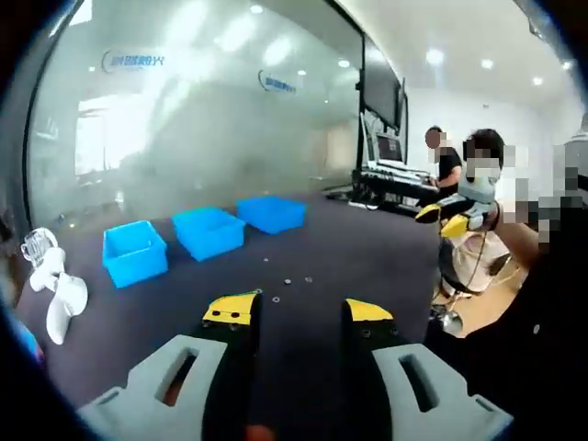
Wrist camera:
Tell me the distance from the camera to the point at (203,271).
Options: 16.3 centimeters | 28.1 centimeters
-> 28.1 centimeters
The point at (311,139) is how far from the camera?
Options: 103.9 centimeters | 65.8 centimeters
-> 103.9 centimeters
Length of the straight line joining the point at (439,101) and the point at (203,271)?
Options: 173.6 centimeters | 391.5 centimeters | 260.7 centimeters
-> 391.5 centimeters
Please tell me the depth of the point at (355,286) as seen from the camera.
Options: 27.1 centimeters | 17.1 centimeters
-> 27.1 centimeters
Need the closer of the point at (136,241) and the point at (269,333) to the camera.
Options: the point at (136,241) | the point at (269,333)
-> the point at (269,333)
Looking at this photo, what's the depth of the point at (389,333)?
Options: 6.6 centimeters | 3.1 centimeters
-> 6.6 centimeters
